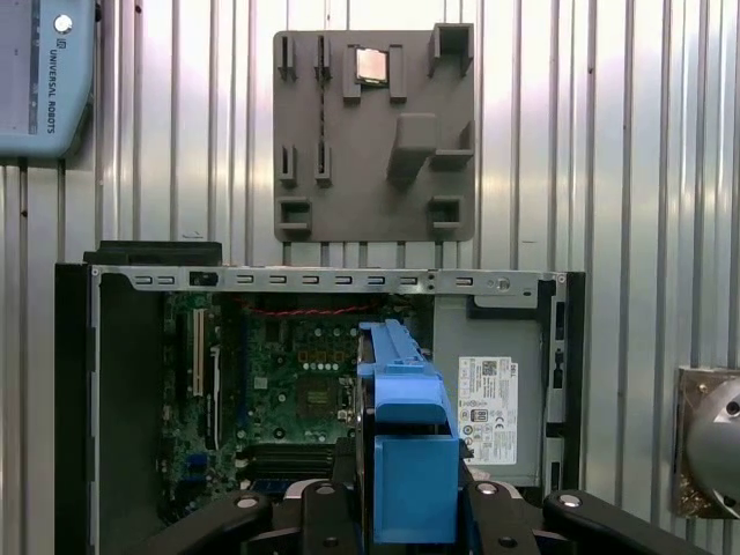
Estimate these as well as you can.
So how far away from us is the surface at (511,63) in this picture in cm? Leave out the unit.
48.3
The motherboard @ (289,382) vs the labelled power supply @ (491,405), which is nearer the lens?
labelled power supply
How far off is the surface at (189,111) from whoever took this picture in cm? Leave out the unit.
48.0
I wonder if the surface at (273,363) is further away from the camera than the surface at (420,496). Reply YES or NO.
YES.
Along the viewing direction, how far away is the surface at (700,223) in cm? Leave out the unit.
48.9
Need to know if the surface at (375,80) is further from the camera than the surface at (199,267). Reply YES or NO.
YES.
